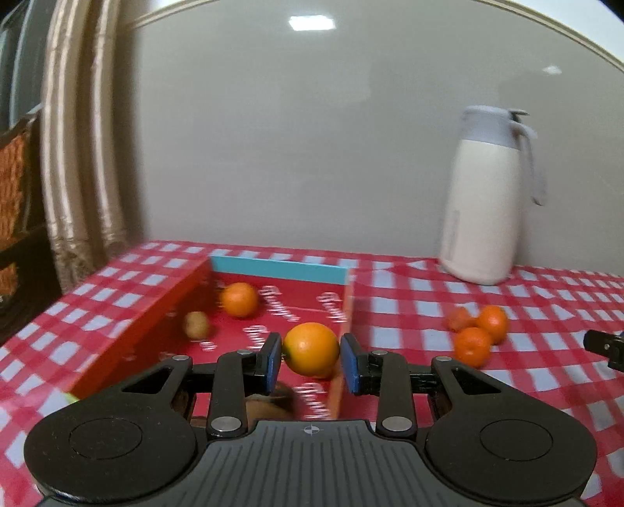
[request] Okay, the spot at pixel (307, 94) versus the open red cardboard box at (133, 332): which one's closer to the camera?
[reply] the open red cardboard box at (133, 332)
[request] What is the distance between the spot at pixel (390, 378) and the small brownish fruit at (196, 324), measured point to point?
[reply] 22.3cm
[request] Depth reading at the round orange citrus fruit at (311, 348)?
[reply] 14.1cm
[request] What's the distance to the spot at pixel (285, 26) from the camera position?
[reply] 38.9cm
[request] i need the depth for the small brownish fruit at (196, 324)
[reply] 26.1cm
